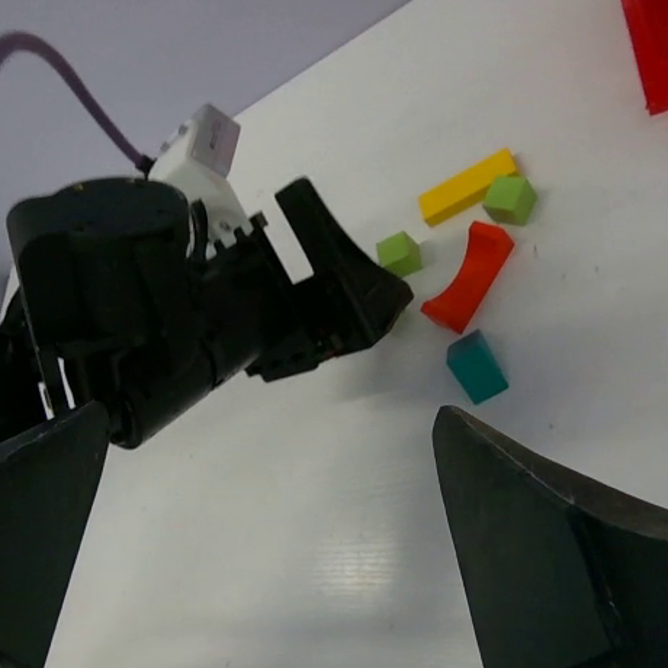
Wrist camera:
How far is the red arch seen at <469, 276> from me, looking through this camera?
[A] 20.6cm [B] 10.6cm [C] 39.8cm [D] 5.5cm
[C] 39.8cm

How far is the teal block seen at <477, 366> from me, looking through this camera?
[A] 24.5cm [B] 36.8cm [C] 16.3cm [D] 10.9cm
[B] 36.8cm

How long is the teal block seen at <477, 366>, measured along its longest visible side?
[A] 8.9cm [B] 4.3cm
[B] 4.3cm

Is the teal block seen at <477, 366> small enough across to fit a 1cm opening?
[A] Yes [B] No
[B] No

I'm wondering how far the red arch seen at <469, 276> is from the teal block seen at <477, 366>.
[A] 2.1cm [B] 3.8cm [C] 6.9cm [D] 1.2cm
[C] 6.9cm

